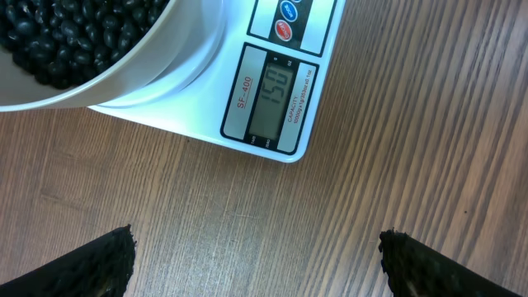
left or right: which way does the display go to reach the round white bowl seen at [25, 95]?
Left
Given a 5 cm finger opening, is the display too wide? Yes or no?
No
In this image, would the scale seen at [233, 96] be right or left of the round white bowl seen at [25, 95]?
Right
